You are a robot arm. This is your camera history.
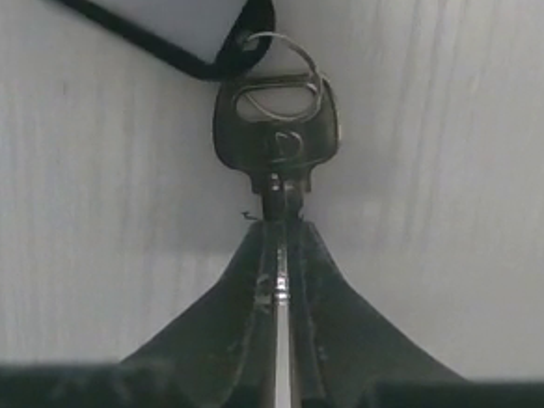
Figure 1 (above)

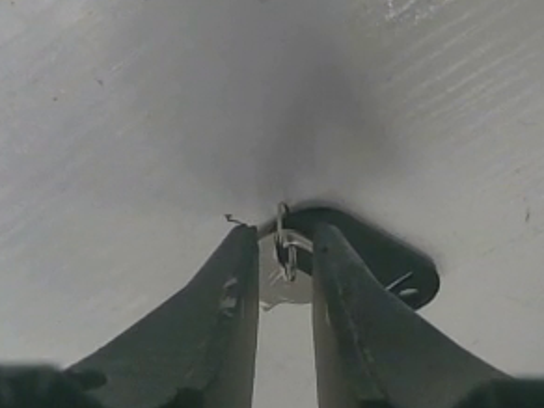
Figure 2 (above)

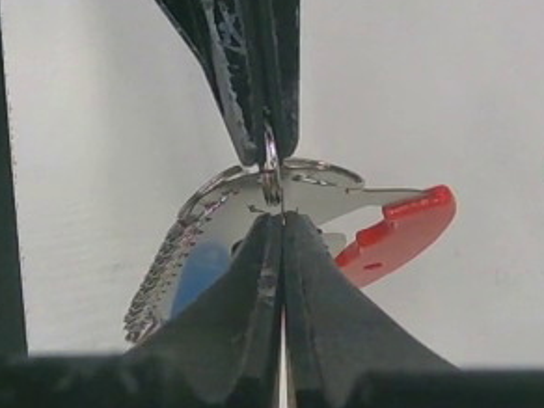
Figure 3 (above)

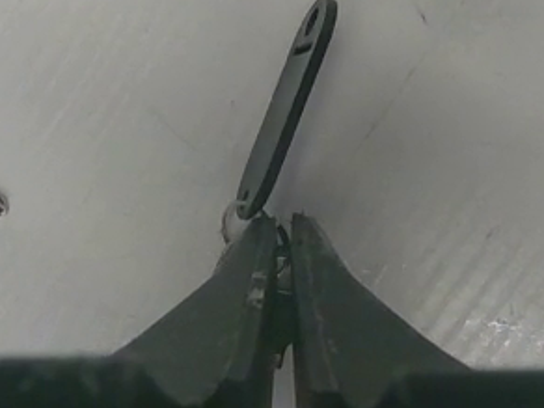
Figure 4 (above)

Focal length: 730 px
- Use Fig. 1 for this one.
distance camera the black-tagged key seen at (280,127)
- 13.6 cm.
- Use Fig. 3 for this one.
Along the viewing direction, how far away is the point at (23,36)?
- 39.2 cm.
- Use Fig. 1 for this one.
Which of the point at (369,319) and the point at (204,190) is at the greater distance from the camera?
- The point at (204,190).
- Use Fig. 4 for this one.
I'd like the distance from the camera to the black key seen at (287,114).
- 15.5 cm.
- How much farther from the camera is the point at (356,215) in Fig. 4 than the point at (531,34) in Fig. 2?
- 2.2 cm.
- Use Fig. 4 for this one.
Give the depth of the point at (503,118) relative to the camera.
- 15.5 cm.
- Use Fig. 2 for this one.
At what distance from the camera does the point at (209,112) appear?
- 14.1 cm.
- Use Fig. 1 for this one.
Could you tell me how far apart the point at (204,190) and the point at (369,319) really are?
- 6.1 cm.
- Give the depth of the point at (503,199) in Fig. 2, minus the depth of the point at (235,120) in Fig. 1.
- 3.0 cm.
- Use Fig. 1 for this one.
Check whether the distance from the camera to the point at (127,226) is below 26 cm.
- Yes.
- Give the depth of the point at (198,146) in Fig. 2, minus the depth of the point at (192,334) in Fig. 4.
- 5.7 cm.
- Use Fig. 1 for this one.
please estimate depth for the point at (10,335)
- 16.4 cm.
